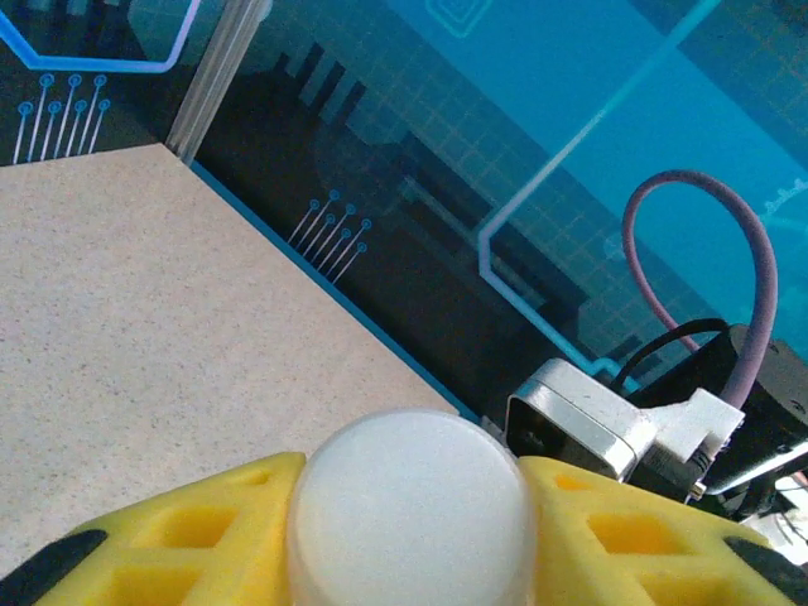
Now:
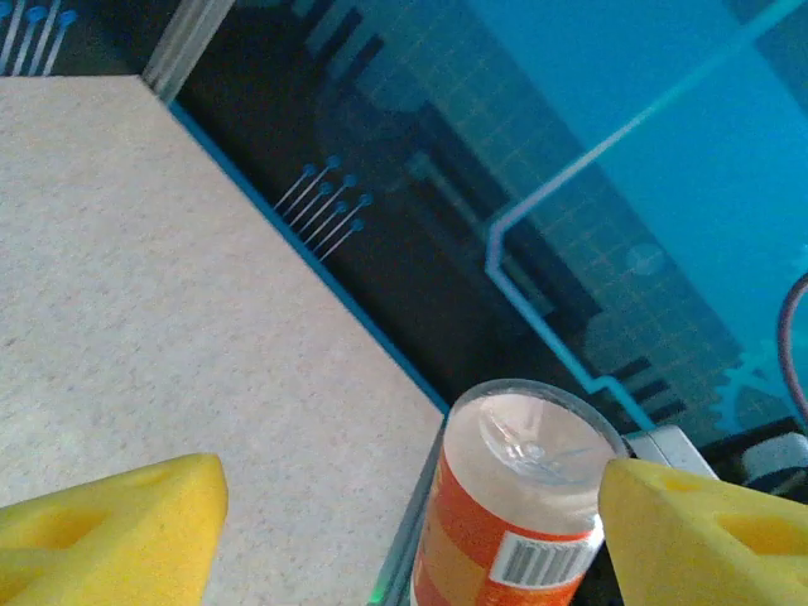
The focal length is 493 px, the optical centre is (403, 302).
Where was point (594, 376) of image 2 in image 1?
[591, 360]
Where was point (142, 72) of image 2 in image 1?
[165, 140]
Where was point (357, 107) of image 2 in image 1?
[350, 145]
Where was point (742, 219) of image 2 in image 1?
[699, 198]
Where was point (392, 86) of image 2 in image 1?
[376, 123]
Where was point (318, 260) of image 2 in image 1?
[331, 283]
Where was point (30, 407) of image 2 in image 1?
[103, 416]
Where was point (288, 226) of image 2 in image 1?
[302, 256]
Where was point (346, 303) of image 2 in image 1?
[360, 318]
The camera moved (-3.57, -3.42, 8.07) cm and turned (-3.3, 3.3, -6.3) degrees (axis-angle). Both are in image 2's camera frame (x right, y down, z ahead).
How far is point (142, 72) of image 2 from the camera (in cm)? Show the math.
Match in image 1: (165, 140)
Lens distortion: small
Without the rotation = (165, 140) rotated by (3.3, -3.3, 6.3) degrees = (145, 74)
Disparity in x = 145 − 142 = 3 px, too small to triangulate
Estimated depth ≈ 72.5 cm
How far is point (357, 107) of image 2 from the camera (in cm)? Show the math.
Match in image 1: (350, 145)
Lens distortion: small
Without the rotation = (350, 145) rotated by (3.3, -3.3, 6.3) degrees = (339, 105)
Disparity in x = 339 − 357 = -18 px
Pixels from centre = 339 − 403 = -64 px
Depth = (focal length × move right − pixels from centre × move ahead) ÷ disparity = (493 × (-3.57) − (-64) × 8.07) ÷ (-18) = (-1760.01 − (-516.48)) ÷ (-18) = -1243.53 ÷ (-18) = 69.1 cm
